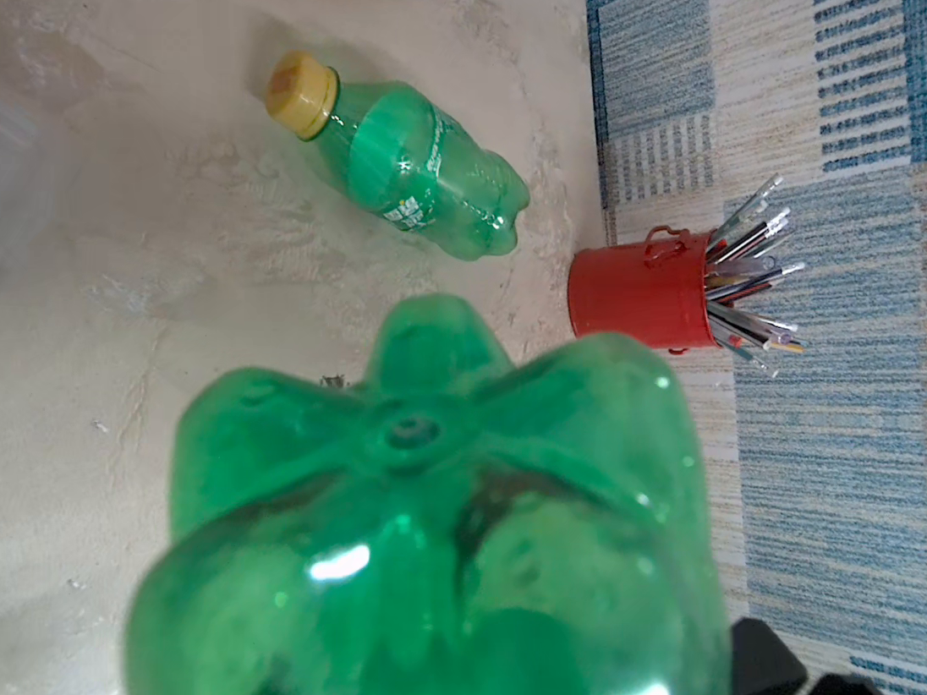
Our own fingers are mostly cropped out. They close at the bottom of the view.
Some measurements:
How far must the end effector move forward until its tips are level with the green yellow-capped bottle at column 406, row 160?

220 mm ahead.

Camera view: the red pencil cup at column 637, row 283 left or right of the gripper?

Right, I think.

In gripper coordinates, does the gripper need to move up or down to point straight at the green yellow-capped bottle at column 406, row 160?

Shift up.

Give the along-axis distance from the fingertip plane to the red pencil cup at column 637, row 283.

Around 380 mm to go.

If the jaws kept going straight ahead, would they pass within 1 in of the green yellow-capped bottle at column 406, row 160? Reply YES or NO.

NO.

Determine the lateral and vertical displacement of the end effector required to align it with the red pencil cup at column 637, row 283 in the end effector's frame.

It's 154 mm right and 71 mm down in the gripper's frame.

